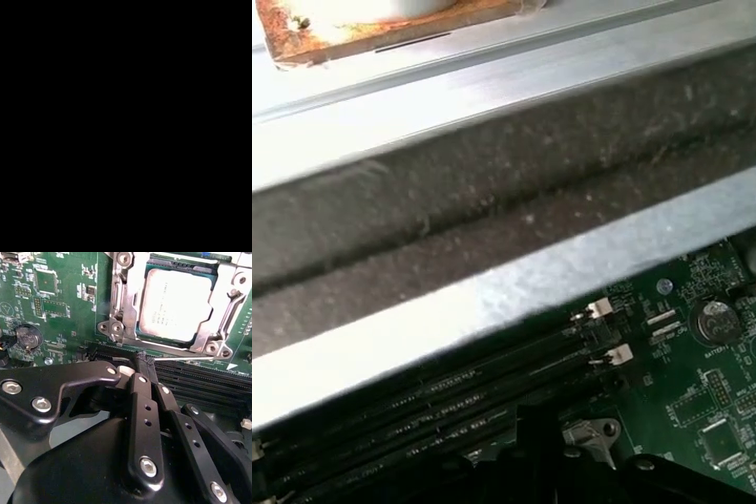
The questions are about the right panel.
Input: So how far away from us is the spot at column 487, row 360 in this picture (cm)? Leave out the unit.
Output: 17.8
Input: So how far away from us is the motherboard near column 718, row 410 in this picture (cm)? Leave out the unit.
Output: 18.5
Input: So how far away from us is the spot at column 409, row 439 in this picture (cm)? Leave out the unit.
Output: 16.7
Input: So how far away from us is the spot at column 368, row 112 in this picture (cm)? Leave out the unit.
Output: 22.2
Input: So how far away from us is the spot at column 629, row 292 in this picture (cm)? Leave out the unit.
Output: 19.4
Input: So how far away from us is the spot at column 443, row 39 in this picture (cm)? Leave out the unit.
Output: 23.7
